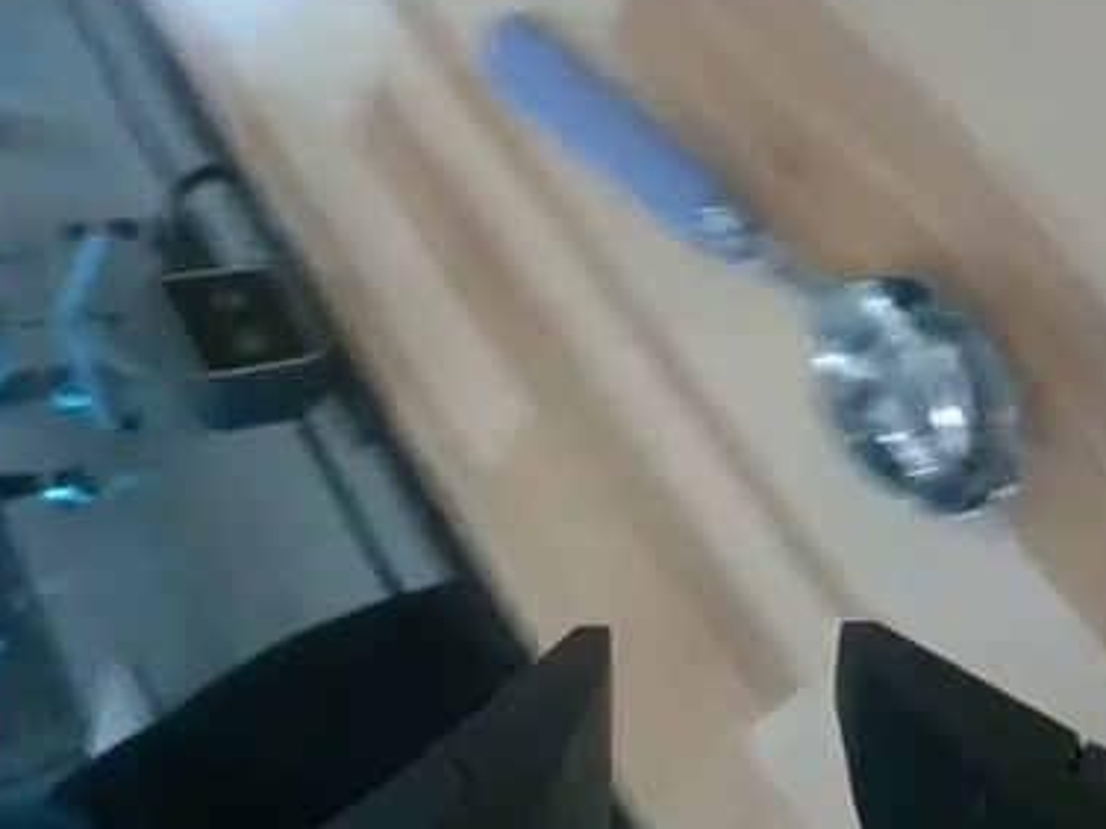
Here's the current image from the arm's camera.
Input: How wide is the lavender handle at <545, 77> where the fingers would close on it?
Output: 1.6 cm
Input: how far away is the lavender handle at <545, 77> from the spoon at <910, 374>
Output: 11.6 cm
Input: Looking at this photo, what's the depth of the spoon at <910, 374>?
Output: 16.1 cm
